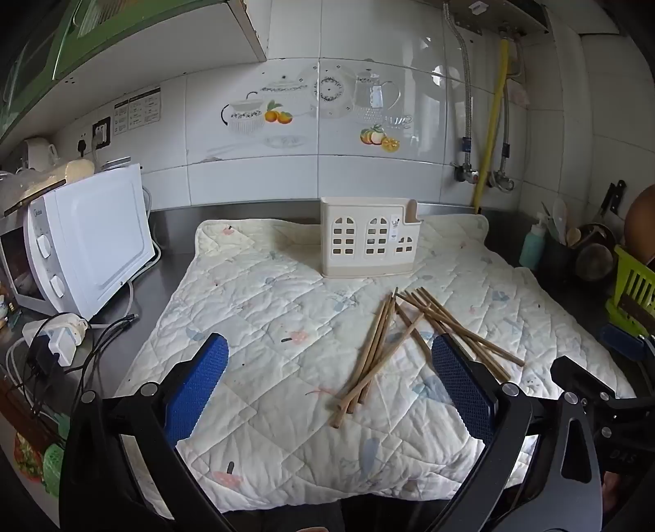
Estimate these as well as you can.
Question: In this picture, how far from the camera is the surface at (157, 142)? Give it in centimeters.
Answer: 48.0 centimeters

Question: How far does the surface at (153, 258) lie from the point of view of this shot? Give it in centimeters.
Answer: 54.9 centimeters

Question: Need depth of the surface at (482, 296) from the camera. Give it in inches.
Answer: 16.4 inches

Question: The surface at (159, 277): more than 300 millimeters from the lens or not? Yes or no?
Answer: Yes

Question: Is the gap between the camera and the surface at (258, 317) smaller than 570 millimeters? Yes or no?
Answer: Yes

